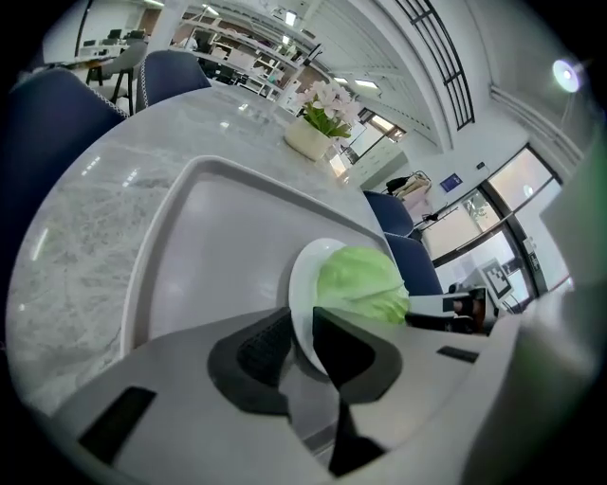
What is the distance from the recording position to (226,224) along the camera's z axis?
0.437 ft

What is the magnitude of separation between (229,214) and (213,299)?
8.5cm

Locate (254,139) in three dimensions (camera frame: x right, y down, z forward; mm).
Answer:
(-104, -210, 261)

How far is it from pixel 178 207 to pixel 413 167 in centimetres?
387.7

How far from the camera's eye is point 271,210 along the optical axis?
17.7 centimetres

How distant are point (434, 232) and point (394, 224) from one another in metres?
2.597

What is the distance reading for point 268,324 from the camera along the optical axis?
0.257ft

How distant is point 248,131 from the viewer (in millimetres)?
267

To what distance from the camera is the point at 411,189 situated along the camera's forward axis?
2259 millimetres

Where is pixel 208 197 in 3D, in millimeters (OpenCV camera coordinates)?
(-100, -43, 132)

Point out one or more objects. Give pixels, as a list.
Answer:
- lettuce (360, 285)

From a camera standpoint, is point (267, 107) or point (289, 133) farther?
point (267, 107)

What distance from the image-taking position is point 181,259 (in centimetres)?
9.3

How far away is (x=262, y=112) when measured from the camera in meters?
0.409

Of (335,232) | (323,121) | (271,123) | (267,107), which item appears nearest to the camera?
(335,232)

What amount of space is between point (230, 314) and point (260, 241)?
0.077m

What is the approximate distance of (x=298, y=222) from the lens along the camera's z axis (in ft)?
0.644

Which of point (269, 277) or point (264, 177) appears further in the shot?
point (264, 177)
